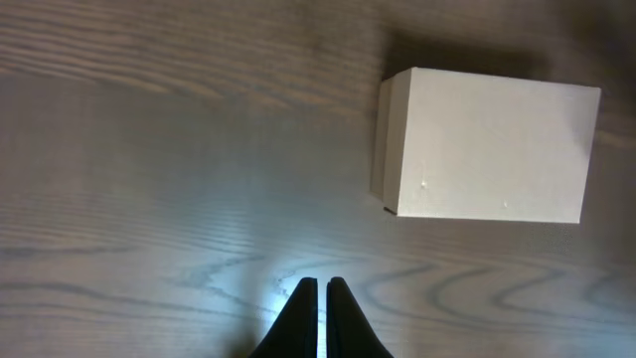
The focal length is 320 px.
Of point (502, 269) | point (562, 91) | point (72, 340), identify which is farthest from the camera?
point (502, 269)

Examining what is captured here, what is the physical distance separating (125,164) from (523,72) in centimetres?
49.2

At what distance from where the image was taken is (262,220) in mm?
388

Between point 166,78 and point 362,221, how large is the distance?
0.28 m

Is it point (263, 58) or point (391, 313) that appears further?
point (391, 313)

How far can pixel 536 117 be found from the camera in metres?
0.31

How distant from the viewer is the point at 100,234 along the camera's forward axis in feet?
1.20

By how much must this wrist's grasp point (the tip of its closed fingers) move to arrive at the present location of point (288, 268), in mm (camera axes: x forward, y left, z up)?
(305, 39, -76)

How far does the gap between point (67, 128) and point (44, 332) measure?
0.786 ft

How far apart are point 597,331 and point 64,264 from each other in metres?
0.72

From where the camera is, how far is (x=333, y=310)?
7.1 centimetres

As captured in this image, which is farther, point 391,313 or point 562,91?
point 391,313

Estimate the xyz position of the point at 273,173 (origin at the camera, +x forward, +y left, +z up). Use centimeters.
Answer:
(38.2, 5.6, 0.7)

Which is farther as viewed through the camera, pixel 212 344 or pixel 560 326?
pixel 560 326

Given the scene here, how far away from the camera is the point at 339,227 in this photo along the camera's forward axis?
40.1cm

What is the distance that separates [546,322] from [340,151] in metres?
0.39

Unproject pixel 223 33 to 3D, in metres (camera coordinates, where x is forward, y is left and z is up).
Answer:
(0.355, 0.108, 0.162)

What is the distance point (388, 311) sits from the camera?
426 mm

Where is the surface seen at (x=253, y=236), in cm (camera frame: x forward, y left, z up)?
(38.9, 8.1, -6.8)

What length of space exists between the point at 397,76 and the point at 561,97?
15.9 cm

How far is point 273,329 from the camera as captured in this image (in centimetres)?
6.4

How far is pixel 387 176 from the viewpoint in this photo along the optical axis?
336 millimetres

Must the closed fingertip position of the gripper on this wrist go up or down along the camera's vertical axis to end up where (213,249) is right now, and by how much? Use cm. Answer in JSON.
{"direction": "down", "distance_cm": 4.9}

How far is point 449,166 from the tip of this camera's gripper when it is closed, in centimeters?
24.1

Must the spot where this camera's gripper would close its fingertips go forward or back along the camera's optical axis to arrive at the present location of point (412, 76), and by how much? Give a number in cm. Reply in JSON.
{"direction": "forward", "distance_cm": 19.3}

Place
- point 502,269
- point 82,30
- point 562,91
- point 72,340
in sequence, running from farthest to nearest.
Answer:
point 502,269, point 72,340, point 82,30, point 562,91

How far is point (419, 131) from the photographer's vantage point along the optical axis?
0.29 metres
